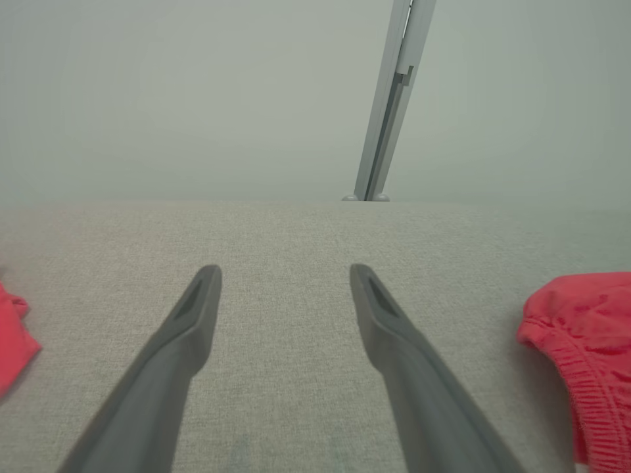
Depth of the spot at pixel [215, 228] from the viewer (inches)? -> 12.8 inches.
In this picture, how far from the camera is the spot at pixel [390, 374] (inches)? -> 3.0 inches.
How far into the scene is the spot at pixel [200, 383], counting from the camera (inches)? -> 7.1 inches.
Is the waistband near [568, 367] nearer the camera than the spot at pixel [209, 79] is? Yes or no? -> Yes.
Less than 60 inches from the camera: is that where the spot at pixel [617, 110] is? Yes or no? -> Yes.
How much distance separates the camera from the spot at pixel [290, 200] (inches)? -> 28.1 inches.
